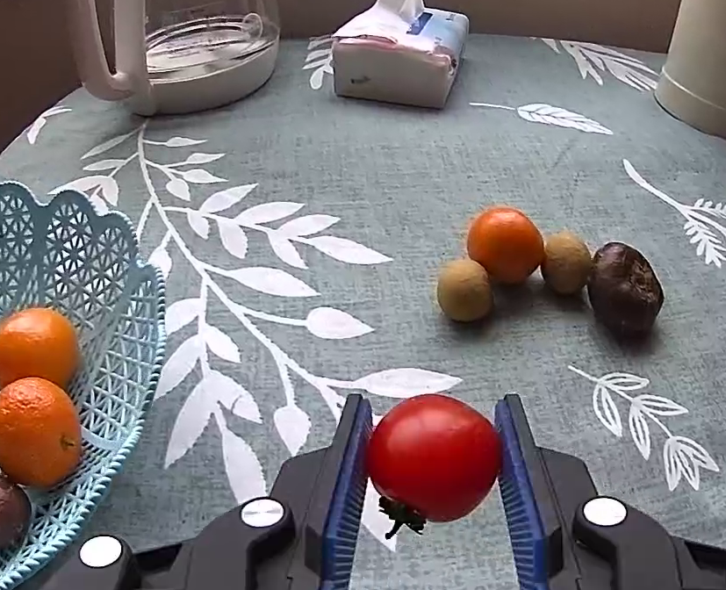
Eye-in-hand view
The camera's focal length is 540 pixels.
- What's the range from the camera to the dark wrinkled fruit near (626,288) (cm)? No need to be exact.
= 22
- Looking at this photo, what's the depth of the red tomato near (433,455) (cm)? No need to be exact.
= 10
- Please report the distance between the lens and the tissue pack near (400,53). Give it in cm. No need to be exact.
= 38
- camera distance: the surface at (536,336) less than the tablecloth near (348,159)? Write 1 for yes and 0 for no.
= 1
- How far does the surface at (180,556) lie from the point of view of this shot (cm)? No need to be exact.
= 7
